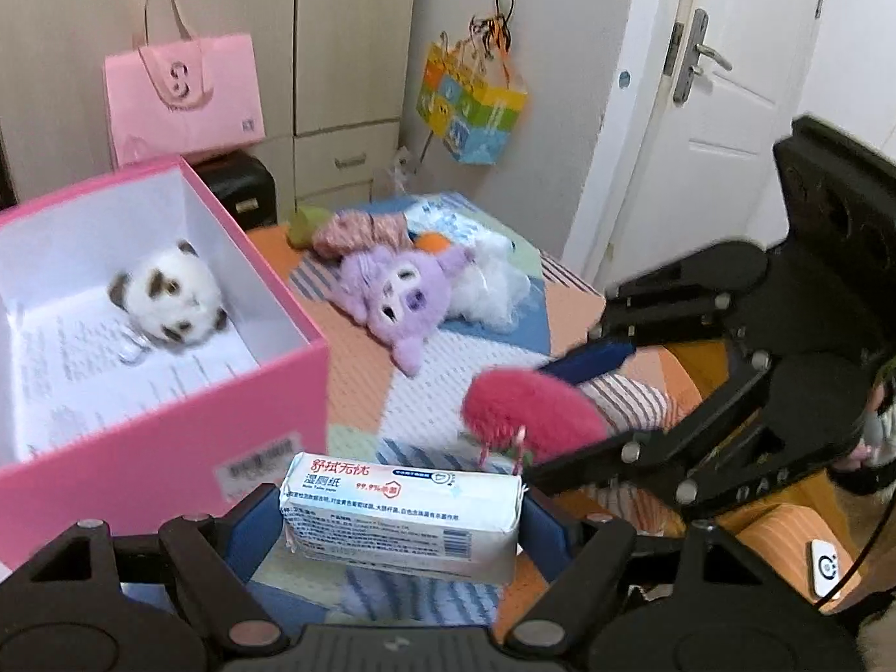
If the image were rotated 180 degrees in its own plane, which side of the purple plush would the pink fuzzy toy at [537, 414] be on, left or right?
left
A helper must lay a rope straight from the camera to one object. Which requires the shortest rope, the purple plush or the pink fuzzy toy?
the pink fuzzy toy
If I stand where the camera is, which way do I move my hand to go from the purple plush to the pink fuzzy toy, left or right?
right
